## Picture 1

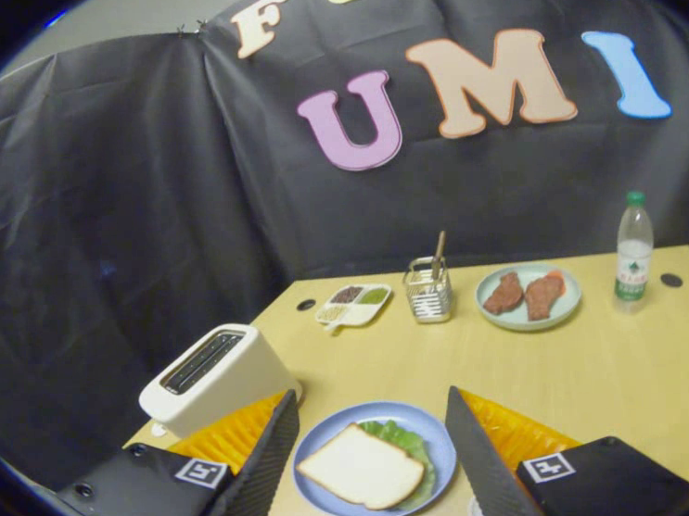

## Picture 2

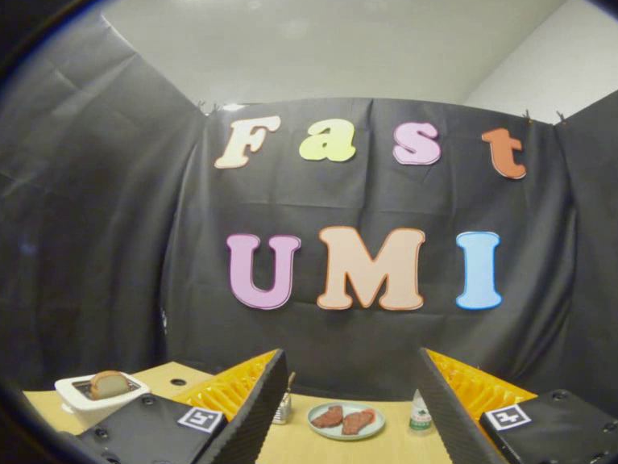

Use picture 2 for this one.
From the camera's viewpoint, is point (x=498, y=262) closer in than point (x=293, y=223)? Yep.
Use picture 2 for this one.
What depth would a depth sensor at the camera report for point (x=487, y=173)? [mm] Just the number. 818
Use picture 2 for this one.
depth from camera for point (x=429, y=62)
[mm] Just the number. 1682
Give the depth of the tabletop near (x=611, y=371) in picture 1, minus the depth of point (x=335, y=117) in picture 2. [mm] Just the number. -793
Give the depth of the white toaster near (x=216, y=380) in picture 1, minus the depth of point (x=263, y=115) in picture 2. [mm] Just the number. -856
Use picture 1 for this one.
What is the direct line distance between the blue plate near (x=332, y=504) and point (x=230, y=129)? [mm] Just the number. 1219
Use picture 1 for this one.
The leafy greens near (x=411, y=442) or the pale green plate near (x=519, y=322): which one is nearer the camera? leafy greens
